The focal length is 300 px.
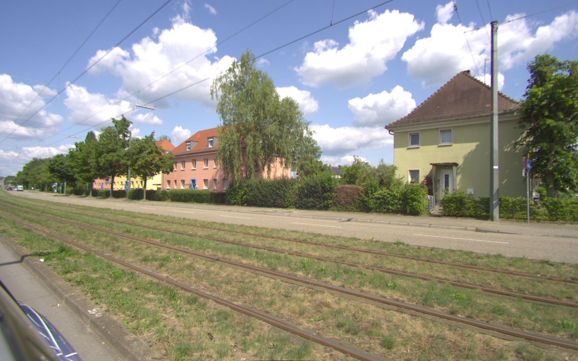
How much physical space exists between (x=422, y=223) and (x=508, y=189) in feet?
23.7

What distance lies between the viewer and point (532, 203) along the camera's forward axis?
1553cm

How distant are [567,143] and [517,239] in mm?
8156

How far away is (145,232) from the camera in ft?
39.7

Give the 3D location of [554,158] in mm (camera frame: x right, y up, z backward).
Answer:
(14447, 1115, -16094)

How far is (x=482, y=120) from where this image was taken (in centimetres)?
2007

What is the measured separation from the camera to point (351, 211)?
21982 mm

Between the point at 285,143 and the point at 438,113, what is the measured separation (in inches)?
587

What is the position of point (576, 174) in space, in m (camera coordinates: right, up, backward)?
(15.20, 0.26, -15.65)

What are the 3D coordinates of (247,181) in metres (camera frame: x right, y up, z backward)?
(-3.91, -0.21, -32.20)

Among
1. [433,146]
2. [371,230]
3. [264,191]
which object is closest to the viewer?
[371,230]

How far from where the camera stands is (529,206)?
51.1 ft

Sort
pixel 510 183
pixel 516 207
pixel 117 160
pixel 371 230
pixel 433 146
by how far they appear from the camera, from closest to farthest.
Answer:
pixel 371 230 → pixel 516 207 → pixel 510 183 → pixel 433 146 → pixel 117 160

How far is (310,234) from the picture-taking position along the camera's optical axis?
12.3 metres

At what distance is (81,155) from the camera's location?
193 feet

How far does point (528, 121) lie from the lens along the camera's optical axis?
17252 mm

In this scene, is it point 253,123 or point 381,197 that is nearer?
point 381,197

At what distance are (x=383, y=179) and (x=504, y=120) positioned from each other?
1003cm

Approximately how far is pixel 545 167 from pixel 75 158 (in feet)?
222

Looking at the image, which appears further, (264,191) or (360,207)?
(264,191)

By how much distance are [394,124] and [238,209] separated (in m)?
16.6

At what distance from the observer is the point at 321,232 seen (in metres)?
12.9
